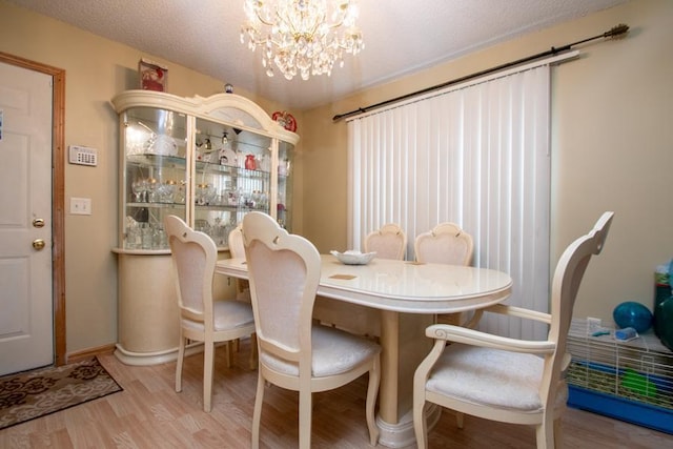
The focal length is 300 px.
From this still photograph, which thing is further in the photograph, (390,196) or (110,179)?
(390,196)

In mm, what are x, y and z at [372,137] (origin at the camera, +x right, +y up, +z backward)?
(374, 899, -3137)

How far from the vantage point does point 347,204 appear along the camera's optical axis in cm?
340

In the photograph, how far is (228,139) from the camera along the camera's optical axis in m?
2.93

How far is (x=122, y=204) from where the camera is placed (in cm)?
241

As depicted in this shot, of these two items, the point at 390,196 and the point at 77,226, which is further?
the point at 390,196

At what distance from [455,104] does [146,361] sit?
316cm

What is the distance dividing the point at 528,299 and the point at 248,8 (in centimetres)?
263

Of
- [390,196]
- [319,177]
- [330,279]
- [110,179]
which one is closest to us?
[330,279]

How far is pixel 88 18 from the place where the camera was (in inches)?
85.7

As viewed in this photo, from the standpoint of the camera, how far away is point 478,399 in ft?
3.33

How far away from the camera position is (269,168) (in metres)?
3.16

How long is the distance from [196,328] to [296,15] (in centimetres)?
184

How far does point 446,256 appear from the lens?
2359 millimetres

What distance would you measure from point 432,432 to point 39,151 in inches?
121

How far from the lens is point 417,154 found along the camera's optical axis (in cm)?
281

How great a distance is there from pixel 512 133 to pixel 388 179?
1.11 m

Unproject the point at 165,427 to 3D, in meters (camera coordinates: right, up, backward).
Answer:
(-0.87, -1.03, -1.54)

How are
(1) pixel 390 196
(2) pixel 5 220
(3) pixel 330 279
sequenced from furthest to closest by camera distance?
(1) pixel 390 196 > (2) pixel 5 220 > (3) pixel 330 279

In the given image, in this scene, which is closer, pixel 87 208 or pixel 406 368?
pixel 406 368

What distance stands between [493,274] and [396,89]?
7.04 ft

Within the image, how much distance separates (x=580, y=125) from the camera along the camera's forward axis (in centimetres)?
210

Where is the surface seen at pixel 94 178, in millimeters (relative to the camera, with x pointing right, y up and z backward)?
(-1877, 358, -2359)
